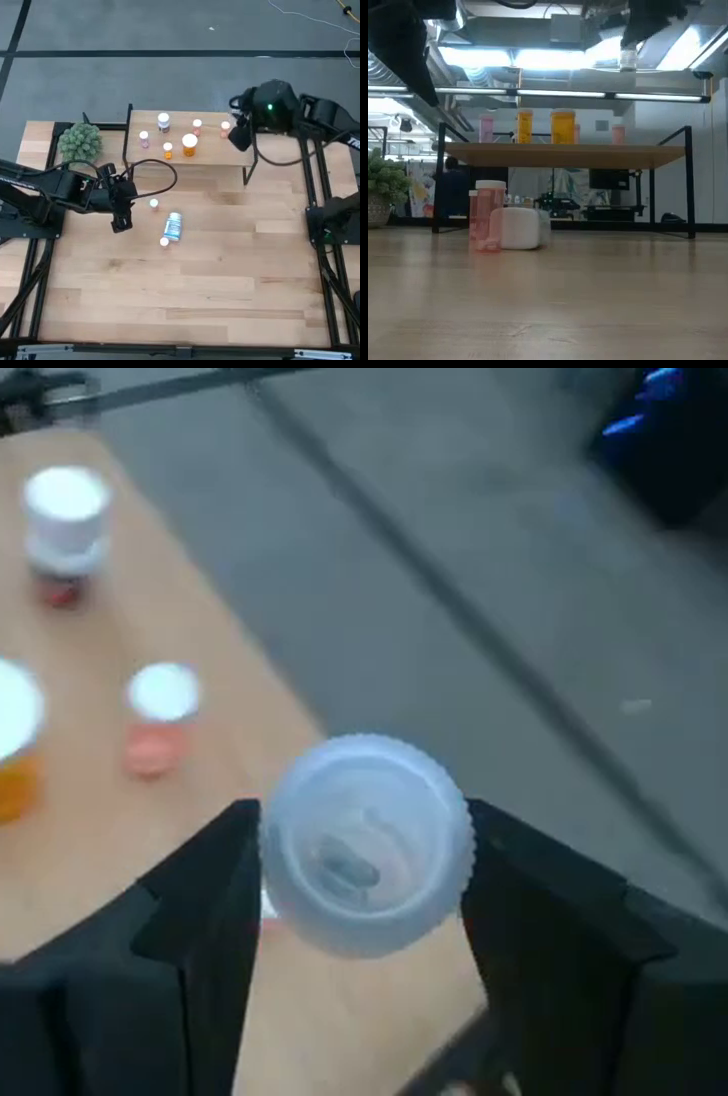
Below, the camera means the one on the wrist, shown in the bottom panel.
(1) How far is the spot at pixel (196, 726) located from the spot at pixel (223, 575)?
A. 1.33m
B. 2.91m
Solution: A
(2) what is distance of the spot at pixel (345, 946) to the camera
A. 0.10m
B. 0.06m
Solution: A
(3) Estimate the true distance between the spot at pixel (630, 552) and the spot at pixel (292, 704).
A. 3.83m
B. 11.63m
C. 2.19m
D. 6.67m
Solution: C
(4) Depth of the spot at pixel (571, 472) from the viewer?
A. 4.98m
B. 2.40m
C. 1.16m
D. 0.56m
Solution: B
